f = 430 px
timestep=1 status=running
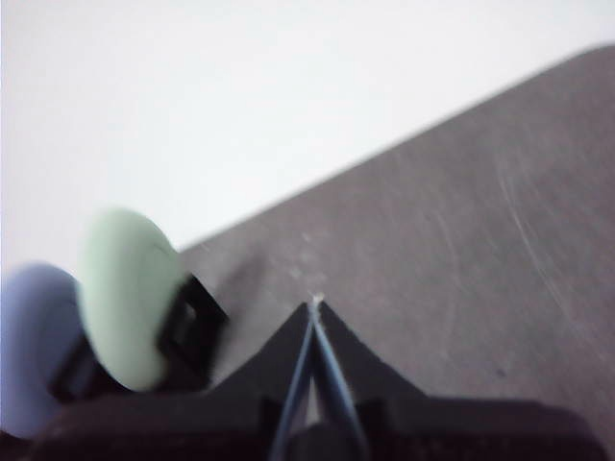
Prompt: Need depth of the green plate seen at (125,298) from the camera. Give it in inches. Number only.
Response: 16.2

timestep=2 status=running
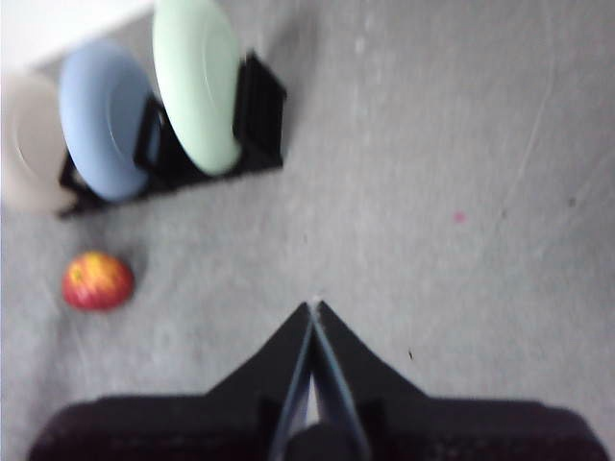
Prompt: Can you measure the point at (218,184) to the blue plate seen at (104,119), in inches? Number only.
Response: 5.9

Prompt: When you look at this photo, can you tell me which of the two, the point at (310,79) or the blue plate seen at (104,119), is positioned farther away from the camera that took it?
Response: point at (310,79)

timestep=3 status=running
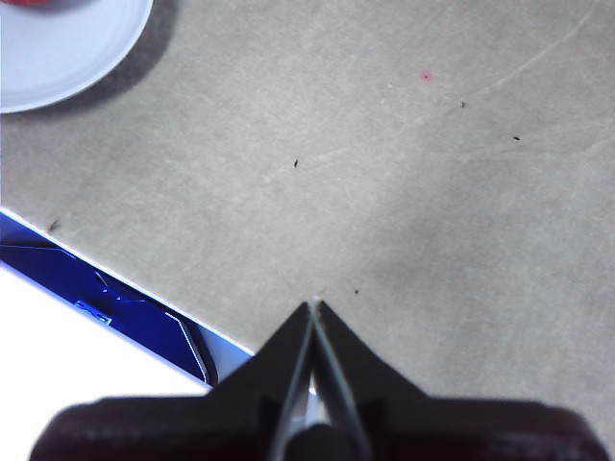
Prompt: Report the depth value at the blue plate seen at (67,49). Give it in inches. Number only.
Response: 11.7

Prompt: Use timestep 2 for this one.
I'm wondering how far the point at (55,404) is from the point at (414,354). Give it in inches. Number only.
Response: 18.3

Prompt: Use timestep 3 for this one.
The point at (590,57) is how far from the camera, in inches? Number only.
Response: 15.2

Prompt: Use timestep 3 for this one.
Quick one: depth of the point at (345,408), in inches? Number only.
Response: 3.2

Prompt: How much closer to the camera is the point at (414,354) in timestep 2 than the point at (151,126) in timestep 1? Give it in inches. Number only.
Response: 14.3

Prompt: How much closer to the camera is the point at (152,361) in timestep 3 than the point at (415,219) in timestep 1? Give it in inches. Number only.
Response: 8.0

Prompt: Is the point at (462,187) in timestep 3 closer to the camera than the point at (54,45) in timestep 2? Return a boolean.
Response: true

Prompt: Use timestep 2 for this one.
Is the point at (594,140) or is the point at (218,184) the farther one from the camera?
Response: point at (218,184)

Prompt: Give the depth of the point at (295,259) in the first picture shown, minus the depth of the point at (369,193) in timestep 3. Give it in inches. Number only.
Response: 11.2

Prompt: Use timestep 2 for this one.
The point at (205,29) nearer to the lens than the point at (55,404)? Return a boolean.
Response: true

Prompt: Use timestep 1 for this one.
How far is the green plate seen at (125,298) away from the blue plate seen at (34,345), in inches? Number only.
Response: 5.7

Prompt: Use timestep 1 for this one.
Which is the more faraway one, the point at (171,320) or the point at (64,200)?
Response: point at (64,200)

